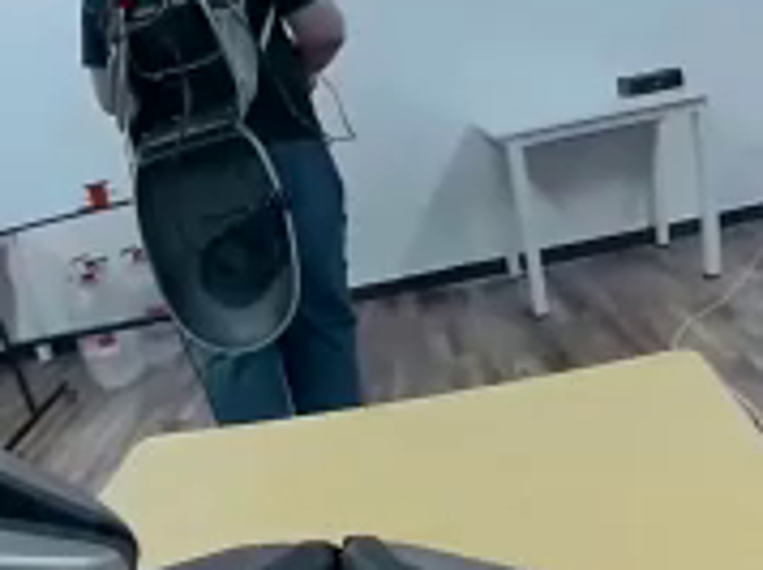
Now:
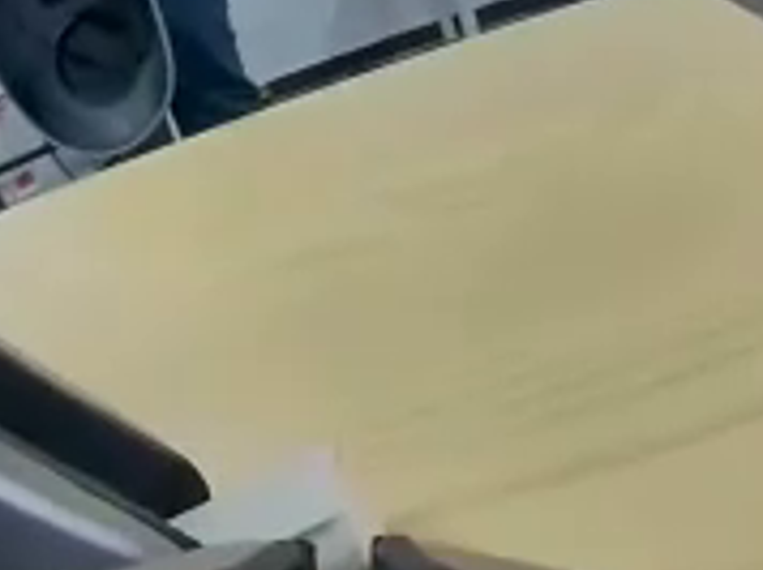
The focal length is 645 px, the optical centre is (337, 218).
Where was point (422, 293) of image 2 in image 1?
[520, 566]
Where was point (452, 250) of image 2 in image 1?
[537, 543]
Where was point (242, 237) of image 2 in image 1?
[405, 510]
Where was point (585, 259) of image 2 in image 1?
[608, 560]
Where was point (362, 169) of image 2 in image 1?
[482, 476]
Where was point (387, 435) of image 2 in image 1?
out of view
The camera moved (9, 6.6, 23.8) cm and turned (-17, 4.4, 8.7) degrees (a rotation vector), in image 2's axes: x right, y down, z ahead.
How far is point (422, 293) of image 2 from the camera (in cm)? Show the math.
Match in image 1: (520, 566)
Lens distortion: too large to triangulate
Depth: about 24.7 cm
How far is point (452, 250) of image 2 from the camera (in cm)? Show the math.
Match in image 1: (537, 543)
Lens distortion: too large to triangulate
Depth: about 26.2 cm
